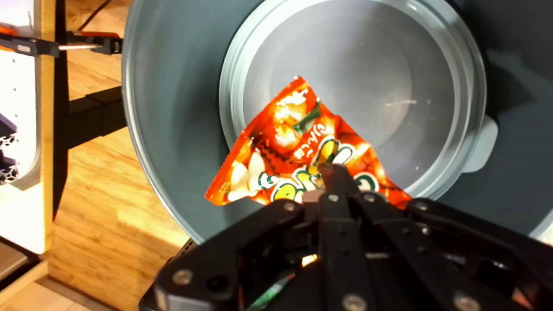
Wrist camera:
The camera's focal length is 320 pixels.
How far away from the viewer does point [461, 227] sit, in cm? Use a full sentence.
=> In camera coordinates, point [461, 227] has a depth of 10.7 centimetres.
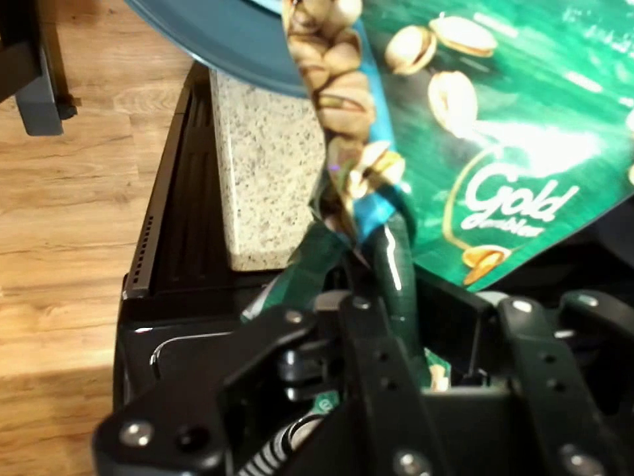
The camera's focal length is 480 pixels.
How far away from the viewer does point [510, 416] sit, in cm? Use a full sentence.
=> In camera coordinates, point [510, 416] has a depth of 8.9 centimetres.
